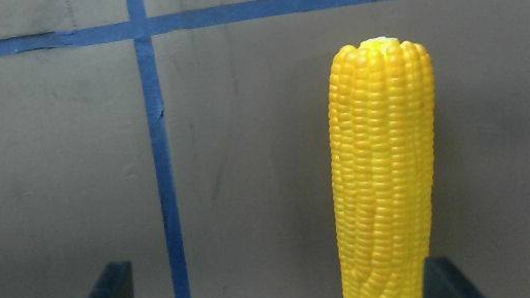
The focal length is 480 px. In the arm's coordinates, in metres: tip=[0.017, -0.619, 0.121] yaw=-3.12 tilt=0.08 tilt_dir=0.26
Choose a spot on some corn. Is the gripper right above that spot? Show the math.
Corn: at (381, 104)
Going straight down, the gripper lands at: (274, 173)
Gap right in the picture ≈ 0.050 m
Gap up in the picture ≈ 0.047 m
Picture right, in the arm's axes = (cos(yaw), sin(yaw)) = (cos(-3.12), sin(-3.12)) = (-1.000, -0.022)
Picture up, in the arm's axes = (-sin(yaw), cos(yaw)) = (0.022, -1.000)
Move = gap right * picture right + gap up * picture up = 0.050 * (-1.000, -0.022) + 0.047 * (0.022, -1.000) = (-0.049, -0.048) m
Goal = tip + move = (0.017, -0.619) + (-0.049, -0.048) = (-0.032, -0.667) m
Length of the move = sqrt((-0.049)^2 + (-0.048)^2) = 0.069 m
Lined up (within 0.02 m)? 0.069 >= 0.02, so no
